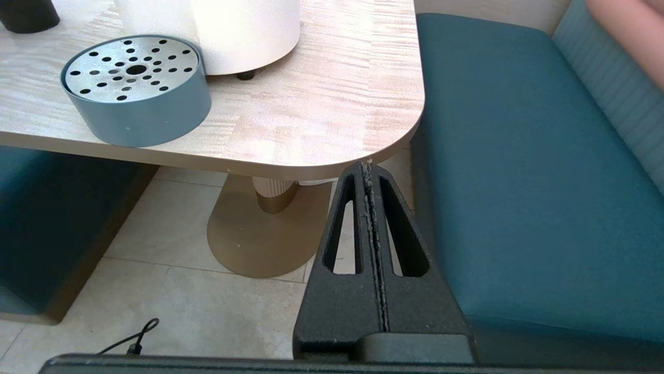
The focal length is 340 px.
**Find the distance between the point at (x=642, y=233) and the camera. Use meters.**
approx. 0.580 m

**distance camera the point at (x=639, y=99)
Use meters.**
approx. 0.816 m

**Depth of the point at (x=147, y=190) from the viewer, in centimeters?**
approx. 110.9 cm

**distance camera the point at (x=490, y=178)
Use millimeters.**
approx. 644 mm

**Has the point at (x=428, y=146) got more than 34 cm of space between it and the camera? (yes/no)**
yes

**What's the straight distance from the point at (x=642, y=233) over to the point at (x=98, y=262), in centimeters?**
approx. 126.7 cm

